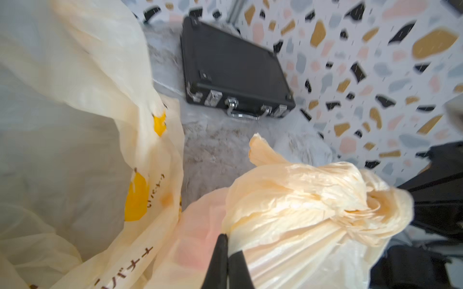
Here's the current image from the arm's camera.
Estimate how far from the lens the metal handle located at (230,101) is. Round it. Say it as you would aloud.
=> Fourteen inches
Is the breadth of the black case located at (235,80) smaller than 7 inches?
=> No
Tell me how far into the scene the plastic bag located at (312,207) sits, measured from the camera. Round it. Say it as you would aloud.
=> Four inches
